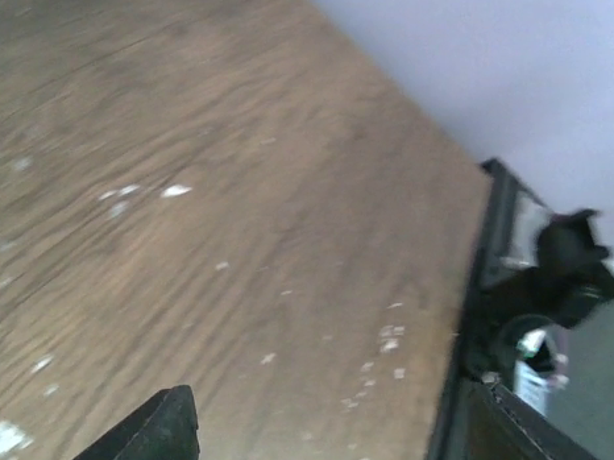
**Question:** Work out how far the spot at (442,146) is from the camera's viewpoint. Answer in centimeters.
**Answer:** 70.0 cm

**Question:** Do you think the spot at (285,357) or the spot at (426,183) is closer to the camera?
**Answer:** the spot at (285,357)

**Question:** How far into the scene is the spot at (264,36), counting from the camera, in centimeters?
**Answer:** 58.9 cm

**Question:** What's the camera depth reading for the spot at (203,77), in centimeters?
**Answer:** 49.4 cm

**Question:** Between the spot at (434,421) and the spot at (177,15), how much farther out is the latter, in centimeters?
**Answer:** 7.8 cm

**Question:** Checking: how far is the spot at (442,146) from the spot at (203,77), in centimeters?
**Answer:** 35.2 cm

